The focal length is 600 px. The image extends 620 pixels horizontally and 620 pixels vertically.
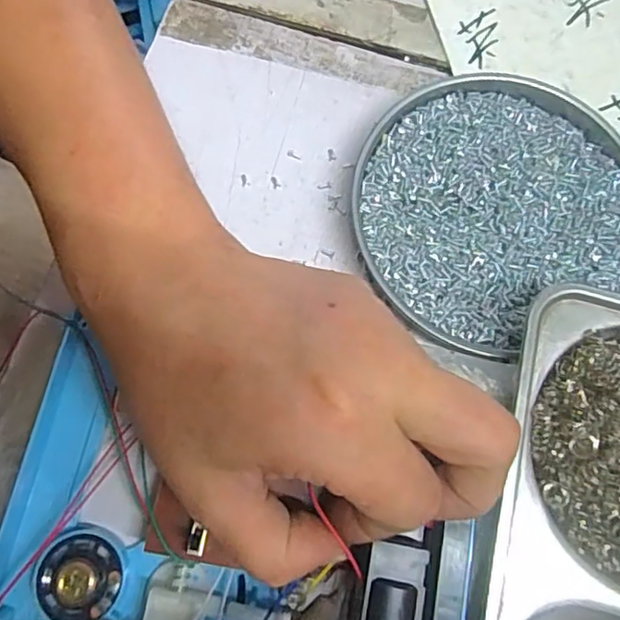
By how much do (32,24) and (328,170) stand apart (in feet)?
0.473

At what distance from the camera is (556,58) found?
12.14 inches

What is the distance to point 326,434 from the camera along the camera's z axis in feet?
0.520

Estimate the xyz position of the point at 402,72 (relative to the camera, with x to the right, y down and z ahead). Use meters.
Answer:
(0.050, -0.129, 0.313)

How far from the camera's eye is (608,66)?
1.015 ft

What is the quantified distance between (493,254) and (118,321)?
0.582 feet

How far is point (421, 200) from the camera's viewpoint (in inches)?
11.35

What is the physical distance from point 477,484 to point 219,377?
8.3 centimetres

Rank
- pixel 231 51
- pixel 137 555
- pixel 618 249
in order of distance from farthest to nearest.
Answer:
1. pixel 231 51
2. pixel 618 249
3. pixel 137 555

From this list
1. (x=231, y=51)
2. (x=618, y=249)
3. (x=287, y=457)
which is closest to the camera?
(x=287, y=457)

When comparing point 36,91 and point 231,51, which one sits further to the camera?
point 231,51

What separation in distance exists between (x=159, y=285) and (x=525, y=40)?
0.820 feet

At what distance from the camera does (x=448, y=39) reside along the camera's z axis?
1.020 ft

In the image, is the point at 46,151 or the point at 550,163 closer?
the point at 46,151

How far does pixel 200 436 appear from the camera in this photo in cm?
17.1

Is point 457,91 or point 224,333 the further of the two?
point 457,91

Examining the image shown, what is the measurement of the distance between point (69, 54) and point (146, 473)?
0.159m

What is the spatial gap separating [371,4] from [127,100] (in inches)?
6.63

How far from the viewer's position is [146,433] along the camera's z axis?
0.602 feet

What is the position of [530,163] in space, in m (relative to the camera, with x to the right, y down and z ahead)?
(0.111, -0.074, 0.292)

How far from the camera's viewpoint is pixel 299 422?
159 mm

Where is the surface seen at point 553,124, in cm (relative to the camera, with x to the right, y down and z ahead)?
(12.2, -9.3, 29.1)

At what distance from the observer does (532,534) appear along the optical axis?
226 mm
